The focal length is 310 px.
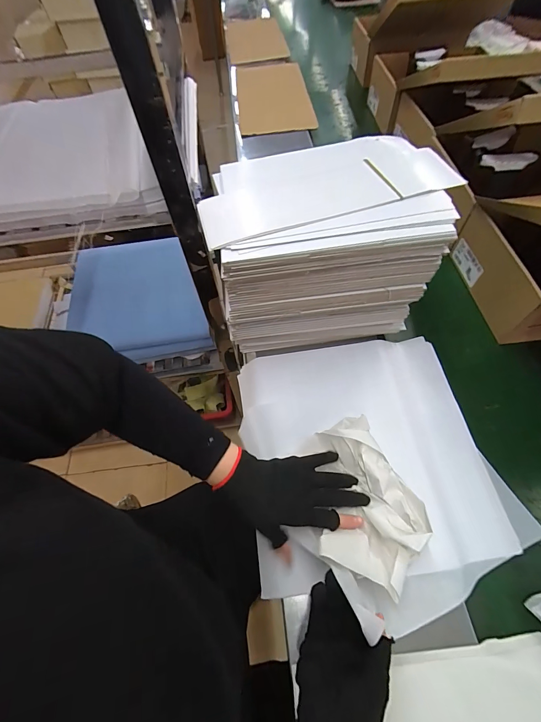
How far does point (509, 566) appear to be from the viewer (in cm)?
44.2

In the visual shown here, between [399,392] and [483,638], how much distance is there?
328 millimetres

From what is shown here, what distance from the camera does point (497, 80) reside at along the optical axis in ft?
2.566

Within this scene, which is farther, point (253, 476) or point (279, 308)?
point (279, 308)

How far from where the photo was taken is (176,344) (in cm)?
78.6

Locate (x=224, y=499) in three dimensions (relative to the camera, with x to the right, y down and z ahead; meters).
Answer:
(-0.057, 0.173, 0.394)

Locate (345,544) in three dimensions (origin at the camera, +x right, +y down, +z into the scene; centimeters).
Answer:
(8.8, 21.4, 36.8)

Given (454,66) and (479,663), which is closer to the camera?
(479,663)

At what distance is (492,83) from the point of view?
0.787 meters

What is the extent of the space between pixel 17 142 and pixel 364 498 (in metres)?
0.951

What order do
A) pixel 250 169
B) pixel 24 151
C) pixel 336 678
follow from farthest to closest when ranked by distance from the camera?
pixel 24 151 > pixel 250 169 > pixel 336 678

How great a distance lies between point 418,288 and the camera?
47.3 centimetres

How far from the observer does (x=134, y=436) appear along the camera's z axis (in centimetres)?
36.4

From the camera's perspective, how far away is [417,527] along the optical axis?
387mm

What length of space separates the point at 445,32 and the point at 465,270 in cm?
94.6

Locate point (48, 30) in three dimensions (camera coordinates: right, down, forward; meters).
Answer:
(-1.119, -1.667, 1.586)

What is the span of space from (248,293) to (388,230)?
0.666 feet

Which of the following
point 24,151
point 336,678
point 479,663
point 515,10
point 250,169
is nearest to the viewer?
point 336,678

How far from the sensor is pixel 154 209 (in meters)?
0.480

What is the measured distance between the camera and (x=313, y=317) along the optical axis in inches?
20.20

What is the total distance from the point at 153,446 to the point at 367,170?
0.493 metres

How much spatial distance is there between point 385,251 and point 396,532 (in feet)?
1.134

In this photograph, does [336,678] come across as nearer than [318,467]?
Yes
